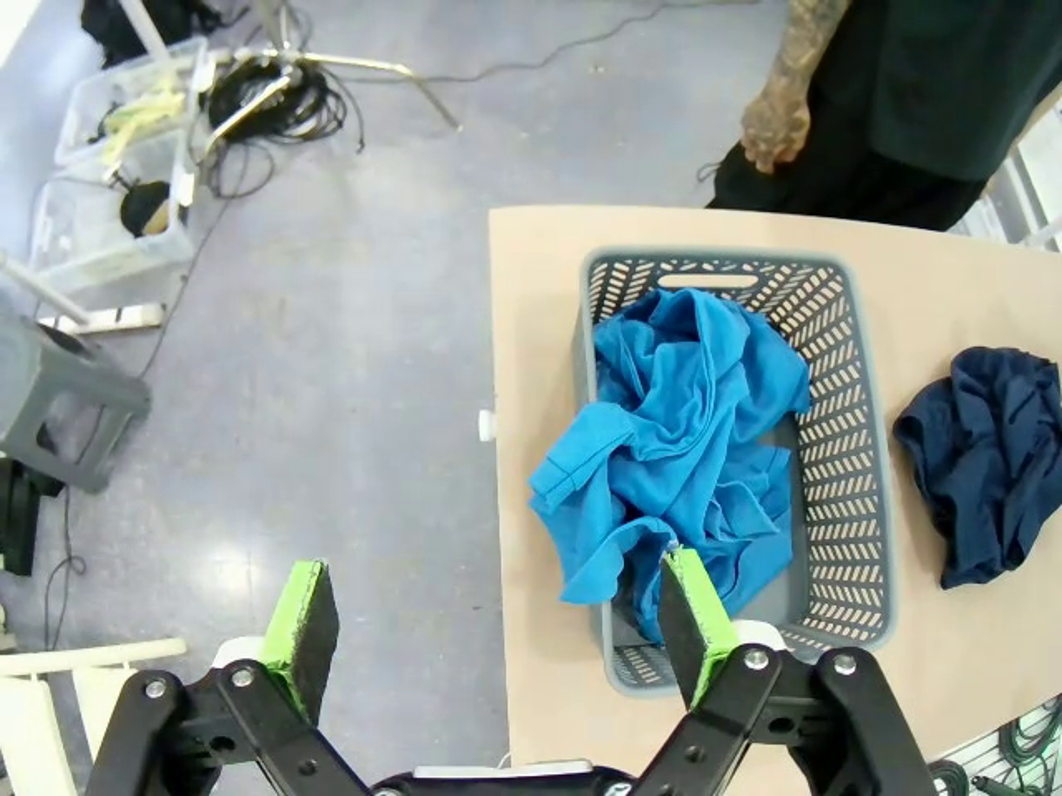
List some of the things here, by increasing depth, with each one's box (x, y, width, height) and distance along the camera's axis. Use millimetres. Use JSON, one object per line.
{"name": "blue cloth", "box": [529, 290, 281, 352], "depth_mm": 385}
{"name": "gray plastic basket", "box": [572, 252, 322, 444], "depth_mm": 436}
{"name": "navy blue cloth", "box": [893, 348, 169, 241], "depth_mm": 462}
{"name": "gray plastic stool", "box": [0, 313, 151, 180], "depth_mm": 953}
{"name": "clear plastic bin", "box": [30, 129, 182, 165], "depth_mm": 1454}
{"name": "clear plastic bin", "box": [55, 36, 159, 130], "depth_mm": 1489}
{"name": "black cable coil", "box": [204, 58, 161, 141], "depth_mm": 1563}

